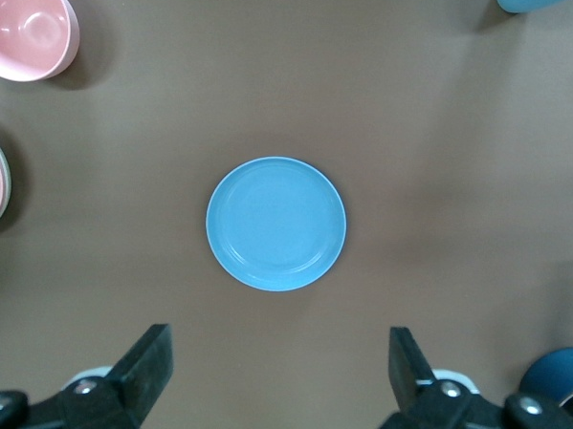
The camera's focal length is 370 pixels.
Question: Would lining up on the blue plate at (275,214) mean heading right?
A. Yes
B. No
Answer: B.

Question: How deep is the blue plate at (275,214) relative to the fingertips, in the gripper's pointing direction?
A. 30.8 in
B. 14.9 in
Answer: B.

